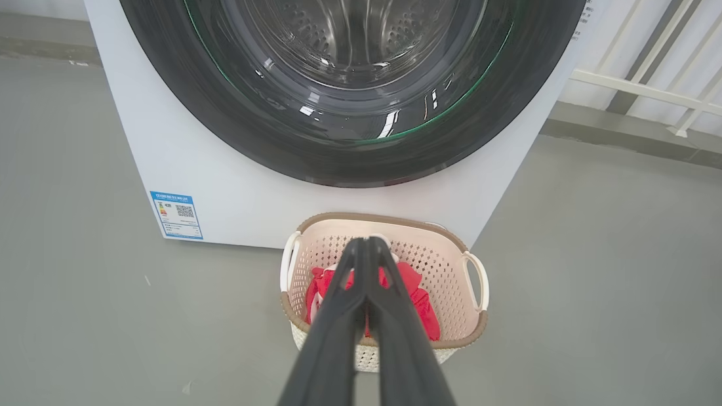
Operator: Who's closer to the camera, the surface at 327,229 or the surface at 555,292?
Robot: From the camera's viewpoint, the closer of the surface at 327,229 and the surface at 555,292 is the surface at 327,229.
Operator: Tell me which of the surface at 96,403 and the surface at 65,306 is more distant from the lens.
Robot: Between the surface at 65,306 and the surface at 96,403, the one that lies farther from the camera is the surface at 65,306.
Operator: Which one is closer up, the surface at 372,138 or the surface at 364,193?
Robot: In the depth comparison of the surface at 372,138 and the surface at 364,193, the closer one is the surface at 372,138.
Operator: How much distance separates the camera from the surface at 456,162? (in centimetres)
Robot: The surface at 456,162 appears at a camera distance of 50.4 centimetres.
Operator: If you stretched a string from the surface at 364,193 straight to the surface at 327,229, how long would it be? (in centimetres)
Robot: Between the surface at 364,193 and the surface at 327,229, the distance is 9.1 centimetres.
